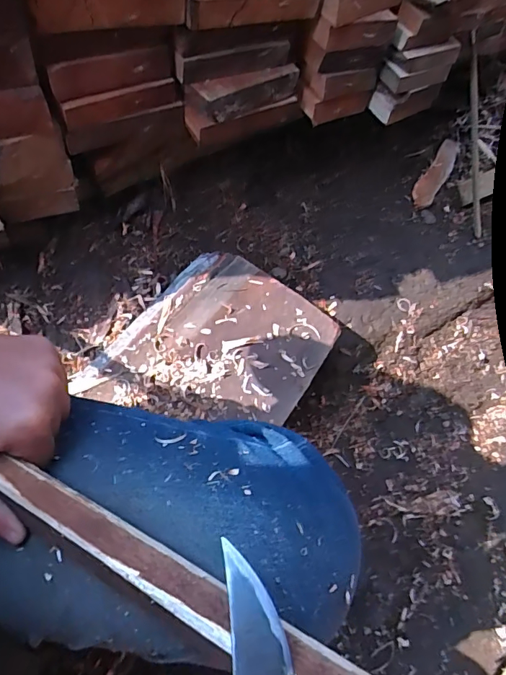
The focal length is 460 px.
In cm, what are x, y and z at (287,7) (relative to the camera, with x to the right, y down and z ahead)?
(5.1, -48.1, 66.8)

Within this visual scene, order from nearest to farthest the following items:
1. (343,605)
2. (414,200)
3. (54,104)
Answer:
1. (343,605)
2. (54,104)
3. (414,200)

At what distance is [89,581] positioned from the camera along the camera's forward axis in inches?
9.23

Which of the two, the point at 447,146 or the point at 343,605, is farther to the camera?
the point at 447,146

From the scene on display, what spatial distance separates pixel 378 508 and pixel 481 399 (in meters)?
0.35

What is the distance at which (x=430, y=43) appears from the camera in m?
0.78

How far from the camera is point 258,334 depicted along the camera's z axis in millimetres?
792

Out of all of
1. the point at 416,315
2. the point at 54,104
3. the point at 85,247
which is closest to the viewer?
the point at 54,104

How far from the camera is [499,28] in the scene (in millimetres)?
991

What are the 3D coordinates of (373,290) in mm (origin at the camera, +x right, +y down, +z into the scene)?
(260, -102, 992)

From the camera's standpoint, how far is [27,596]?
0.826 ft

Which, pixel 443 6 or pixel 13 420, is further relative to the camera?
pixel 443 6

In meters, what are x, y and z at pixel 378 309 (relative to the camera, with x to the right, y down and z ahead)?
(0.266, -0.059, 0.977)

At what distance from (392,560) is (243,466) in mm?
698

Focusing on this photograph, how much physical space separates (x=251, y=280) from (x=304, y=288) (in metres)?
0.17

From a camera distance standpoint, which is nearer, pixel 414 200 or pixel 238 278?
pixel 238 278

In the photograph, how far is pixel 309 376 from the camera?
77.8cm

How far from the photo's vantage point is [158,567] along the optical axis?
0.20 meters

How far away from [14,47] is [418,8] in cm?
59.5

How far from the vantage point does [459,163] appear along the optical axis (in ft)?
3.88

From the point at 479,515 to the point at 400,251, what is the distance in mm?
563

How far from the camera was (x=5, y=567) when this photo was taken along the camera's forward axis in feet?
0.82

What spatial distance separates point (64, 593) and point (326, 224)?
3.036 feet
